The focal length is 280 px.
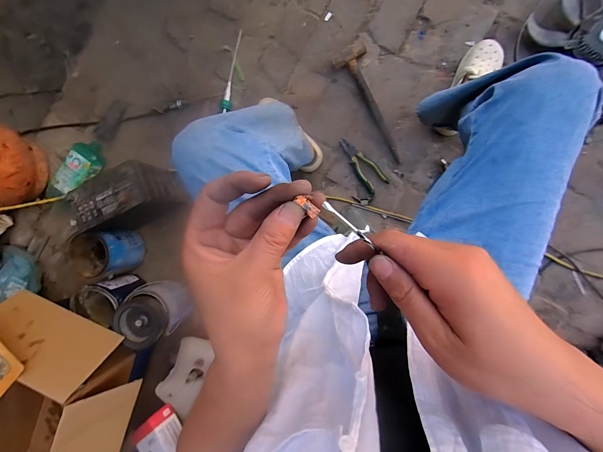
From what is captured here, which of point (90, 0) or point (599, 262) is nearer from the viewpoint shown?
point (599, 262)

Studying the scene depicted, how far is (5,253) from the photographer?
3.227ft

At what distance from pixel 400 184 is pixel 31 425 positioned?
1638mm

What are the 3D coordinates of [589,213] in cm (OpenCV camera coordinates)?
(77.7, -3.3, 75.4)

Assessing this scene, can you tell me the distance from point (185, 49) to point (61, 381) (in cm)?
102.3

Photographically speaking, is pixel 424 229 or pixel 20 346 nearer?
pixel 424 229

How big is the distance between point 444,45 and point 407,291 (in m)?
0.913

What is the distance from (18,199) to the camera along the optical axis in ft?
3.071

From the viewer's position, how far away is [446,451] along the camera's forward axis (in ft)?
0.562

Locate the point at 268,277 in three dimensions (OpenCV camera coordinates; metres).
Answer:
(-0.021, 0.032, 0.175)

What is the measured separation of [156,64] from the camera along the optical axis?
3.026ft

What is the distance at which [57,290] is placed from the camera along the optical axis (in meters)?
1.035

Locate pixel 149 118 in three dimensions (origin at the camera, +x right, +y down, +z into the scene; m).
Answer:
(-0.515, -0.365, 0.947)

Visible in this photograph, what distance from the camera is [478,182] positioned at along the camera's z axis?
40.3 cm

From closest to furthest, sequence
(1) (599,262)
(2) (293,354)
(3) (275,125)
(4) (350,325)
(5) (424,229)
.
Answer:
(4) (350,325), (2) (293,354), (5) (424,229), (3) (275,125), (1) (599,262)

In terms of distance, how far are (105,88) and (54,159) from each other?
323mm

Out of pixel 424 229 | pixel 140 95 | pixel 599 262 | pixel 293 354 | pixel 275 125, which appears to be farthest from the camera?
pixel 140 95

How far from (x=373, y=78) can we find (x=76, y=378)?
1.199 metres

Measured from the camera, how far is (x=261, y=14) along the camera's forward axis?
2.829ft

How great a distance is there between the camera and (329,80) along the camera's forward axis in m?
0.855

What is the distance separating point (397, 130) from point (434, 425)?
79.9cm

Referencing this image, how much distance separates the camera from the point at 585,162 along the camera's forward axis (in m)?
0.769
